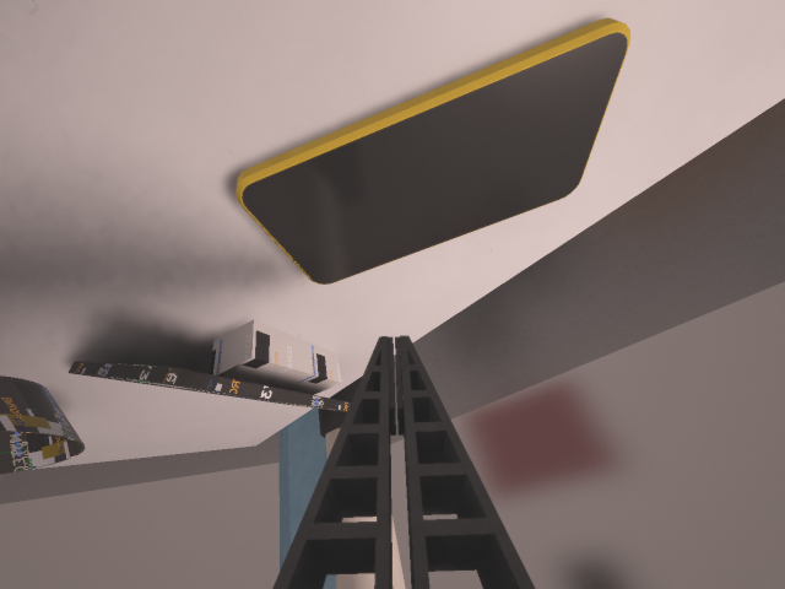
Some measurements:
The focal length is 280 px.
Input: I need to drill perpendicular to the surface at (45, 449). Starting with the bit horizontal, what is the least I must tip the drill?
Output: 36°
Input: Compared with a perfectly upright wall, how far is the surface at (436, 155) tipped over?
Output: 90°
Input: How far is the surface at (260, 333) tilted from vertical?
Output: 0°
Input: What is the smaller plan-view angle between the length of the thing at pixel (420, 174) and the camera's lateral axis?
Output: 15°
